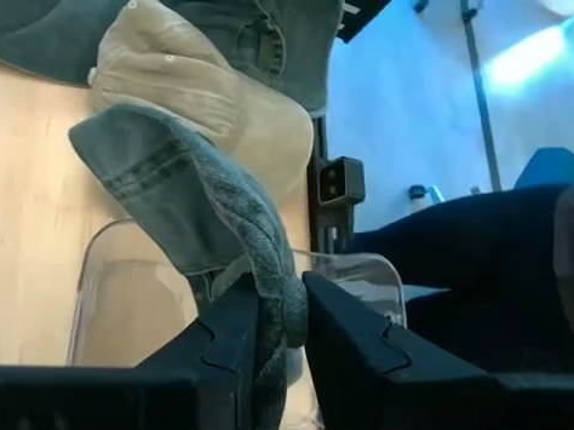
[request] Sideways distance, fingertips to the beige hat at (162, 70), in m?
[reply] 0.07 metres to the left
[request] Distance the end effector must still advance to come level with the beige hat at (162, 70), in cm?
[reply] 28 centimetres
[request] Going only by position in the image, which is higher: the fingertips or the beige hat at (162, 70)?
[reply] the beige hat at (162, 70)
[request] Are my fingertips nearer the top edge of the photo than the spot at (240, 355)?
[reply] yes
